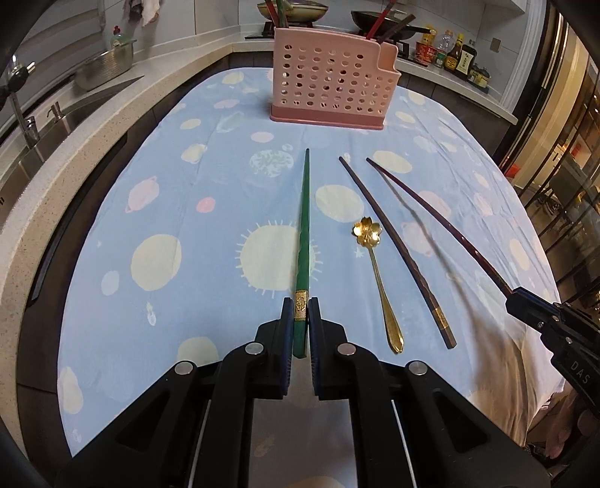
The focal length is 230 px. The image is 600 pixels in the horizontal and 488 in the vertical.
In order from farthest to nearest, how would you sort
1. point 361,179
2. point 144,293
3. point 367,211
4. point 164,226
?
point 361,179 > point 367,211 > point 164,226 > point 144,293

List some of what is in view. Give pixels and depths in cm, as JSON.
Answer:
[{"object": "pink holder", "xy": [332, 88], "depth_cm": 26.5}]

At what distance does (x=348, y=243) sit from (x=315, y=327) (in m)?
0.112

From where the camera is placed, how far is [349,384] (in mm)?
69

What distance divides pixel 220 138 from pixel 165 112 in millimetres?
236

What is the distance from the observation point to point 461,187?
27.1 cm

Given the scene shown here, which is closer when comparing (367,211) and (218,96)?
(367,211)

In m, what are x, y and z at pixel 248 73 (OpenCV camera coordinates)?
(-0.119, -0.388, 0.413)

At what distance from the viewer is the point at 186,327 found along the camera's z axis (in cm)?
14.6

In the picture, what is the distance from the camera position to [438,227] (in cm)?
22.1

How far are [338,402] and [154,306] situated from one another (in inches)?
6.06

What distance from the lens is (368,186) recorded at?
0.794 ft

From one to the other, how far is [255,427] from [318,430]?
1.65 inches

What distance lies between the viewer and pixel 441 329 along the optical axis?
0.158 meters

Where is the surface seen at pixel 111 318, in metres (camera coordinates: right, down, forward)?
(-0.159, 0.062, 0.137)

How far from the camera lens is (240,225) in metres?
0.198

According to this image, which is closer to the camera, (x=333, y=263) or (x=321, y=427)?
(x=321, y=427)

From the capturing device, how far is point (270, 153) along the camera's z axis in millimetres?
257
